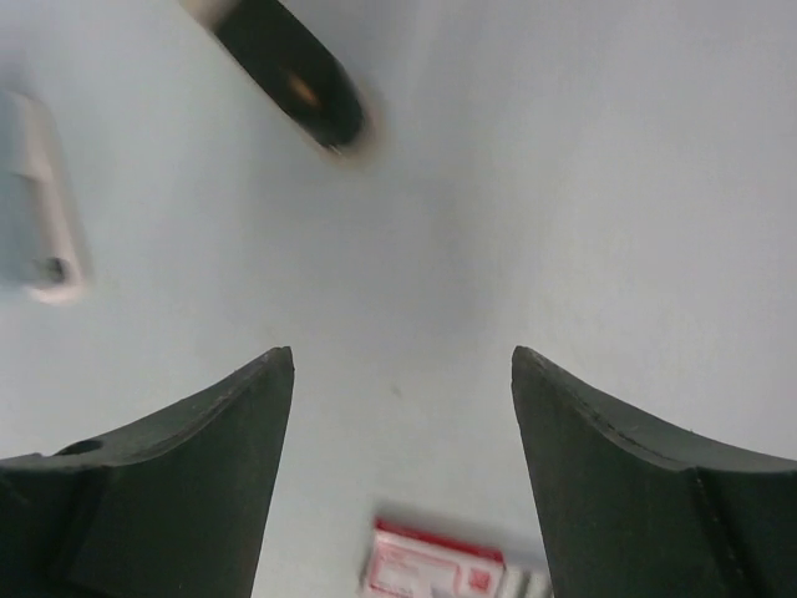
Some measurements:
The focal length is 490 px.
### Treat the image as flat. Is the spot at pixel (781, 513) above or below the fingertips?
below

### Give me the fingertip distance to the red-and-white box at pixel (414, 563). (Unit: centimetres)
14.8

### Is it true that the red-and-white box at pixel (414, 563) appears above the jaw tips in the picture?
no

